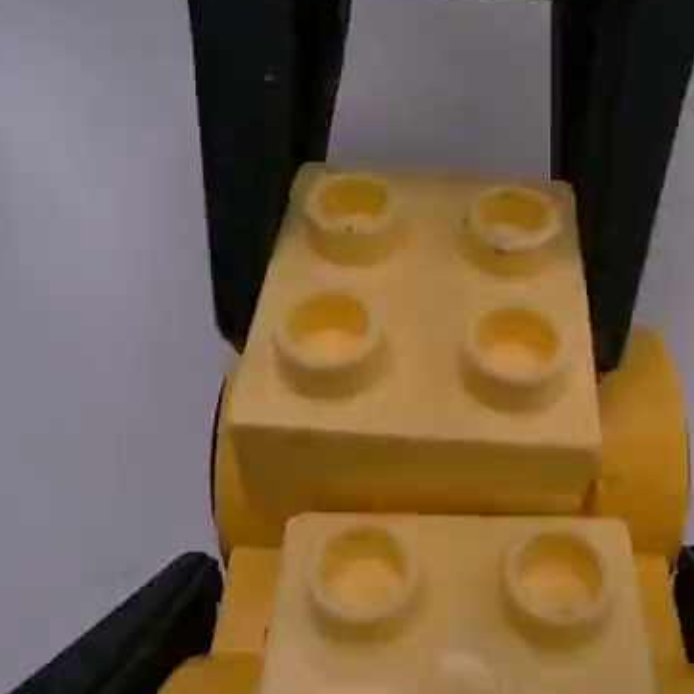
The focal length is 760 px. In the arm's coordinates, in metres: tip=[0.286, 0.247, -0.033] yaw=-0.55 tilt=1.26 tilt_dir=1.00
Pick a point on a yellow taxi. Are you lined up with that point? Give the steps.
Yellow taxi: at (420, 464)
Going straight down, the gripper lands at: (456, 595)
Offset right in the image ≈ -0.005 m
Offset up in the image ≈ -0.005 m, after correcting for the viewing angle (in raw pixels, the point is above the landing spot)
Image right, in the arm's axes = (cos(yaw), sin(yaw)) = (cos(-0.55), sin(-0.55)) = (0.853, -0.523)
Image up, in the arm's axes = (-sin(yaw), cos(yaw)) = (0.523, 0.853)
Move = offset right × image right + offset up × image up = -0.005 × (0.853, -0.523) + (-0.005) × (0.523, 0.853) = (-0.007, -0.002) m
Goal = tip + move = (0.286, 0.247) + (-0.007, -0.002) = (0.279, 0.245) m
Length of the move = √((-0.007)² + (-0.002)²) = 0.007 m
Lined up (within 0.02 m)? 0.007 < 0.02, so yes
